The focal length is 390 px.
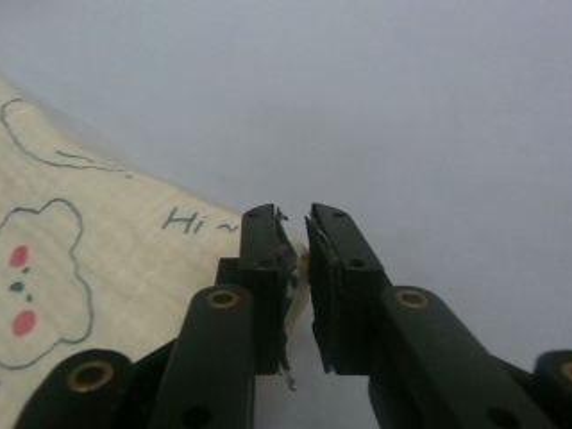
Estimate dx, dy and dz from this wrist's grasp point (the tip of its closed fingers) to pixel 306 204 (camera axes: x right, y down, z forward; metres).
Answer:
(0.007, -0.010, 0.043)

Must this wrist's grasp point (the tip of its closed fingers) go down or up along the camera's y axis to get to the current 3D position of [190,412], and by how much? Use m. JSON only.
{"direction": "down", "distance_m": 0.018}

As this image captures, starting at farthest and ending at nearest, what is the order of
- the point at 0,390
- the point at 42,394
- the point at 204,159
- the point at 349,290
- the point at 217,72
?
the point at 217,72, the point at 204,159, the point at 0,390, the point at 349,290, the point at 42,394

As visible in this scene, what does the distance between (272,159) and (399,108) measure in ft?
0.212

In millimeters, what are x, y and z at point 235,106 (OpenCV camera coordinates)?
(-24, -51, 183)

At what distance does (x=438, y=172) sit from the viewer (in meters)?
0.163

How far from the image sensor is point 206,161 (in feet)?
0.548

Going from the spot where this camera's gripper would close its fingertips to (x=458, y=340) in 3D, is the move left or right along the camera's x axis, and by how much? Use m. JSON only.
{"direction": "right", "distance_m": 0.025}

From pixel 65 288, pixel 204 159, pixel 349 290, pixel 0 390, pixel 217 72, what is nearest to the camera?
pixel 349 290

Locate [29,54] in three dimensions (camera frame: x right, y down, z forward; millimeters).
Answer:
(-143, -89, 206)

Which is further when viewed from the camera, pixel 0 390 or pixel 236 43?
pixel 236 43

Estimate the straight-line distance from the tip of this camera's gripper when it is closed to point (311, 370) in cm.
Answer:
4.6

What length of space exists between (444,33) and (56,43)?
0.212 meters

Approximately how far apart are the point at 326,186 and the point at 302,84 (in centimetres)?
6.0

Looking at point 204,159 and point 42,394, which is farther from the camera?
point 204,159

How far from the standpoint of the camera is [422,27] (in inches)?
8.25

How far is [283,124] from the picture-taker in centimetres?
17.7

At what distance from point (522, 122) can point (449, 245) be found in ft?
0.242

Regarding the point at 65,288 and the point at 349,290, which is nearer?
the point at 349,290

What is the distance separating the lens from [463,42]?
20.4cm

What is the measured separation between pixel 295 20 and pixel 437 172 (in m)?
0.118

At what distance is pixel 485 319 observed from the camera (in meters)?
0.134

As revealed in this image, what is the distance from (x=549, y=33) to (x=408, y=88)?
8.6 centimetres

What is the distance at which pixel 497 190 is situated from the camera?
0.522 ft

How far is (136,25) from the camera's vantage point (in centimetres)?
21.6

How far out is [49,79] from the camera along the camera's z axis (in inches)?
7.69

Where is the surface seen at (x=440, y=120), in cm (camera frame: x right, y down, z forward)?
(6.8, -4.2, 17.7)
